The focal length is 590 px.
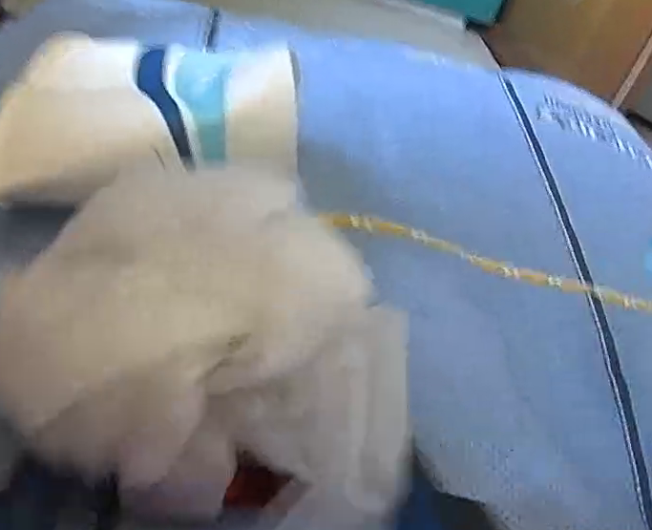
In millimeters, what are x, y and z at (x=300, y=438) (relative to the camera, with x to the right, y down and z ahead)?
(-4, 30, 97)

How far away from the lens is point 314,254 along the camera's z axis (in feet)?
0.354

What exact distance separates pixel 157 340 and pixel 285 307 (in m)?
0.023

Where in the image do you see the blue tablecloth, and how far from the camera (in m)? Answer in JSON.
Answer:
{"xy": [481, 276], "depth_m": 0.196}

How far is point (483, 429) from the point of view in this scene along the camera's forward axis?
0.154m

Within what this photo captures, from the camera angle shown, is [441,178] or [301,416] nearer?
[301,416]

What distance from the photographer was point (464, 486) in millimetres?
140

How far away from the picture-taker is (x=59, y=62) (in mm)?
158

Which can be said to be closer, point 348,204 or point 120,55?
point 120,55

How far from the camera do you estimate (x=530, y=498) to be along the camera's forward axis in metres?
0.143

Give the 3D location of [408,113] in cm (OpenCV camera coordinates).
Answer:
(3.8, -6.7, 25.4)

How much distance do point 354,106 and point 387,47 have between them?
0.246ft

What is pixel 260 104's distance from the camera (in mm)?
148

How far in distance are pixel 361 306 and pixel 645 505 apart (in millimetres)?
124

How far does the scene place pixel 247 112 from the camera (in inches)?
5.77

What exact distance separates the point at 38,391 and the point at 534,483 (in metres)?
0.128

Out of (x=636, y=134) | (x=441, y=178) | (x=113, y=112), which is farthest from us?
(x=636, y=134)

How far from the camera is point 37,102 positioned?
0.142m

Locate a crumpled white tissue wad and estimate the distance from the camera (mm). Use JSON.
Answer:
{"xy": [185, 333], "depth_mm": 91}

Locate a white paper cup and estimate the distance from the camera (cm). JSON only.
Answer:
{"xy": [137, 114], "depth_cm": 14.3}
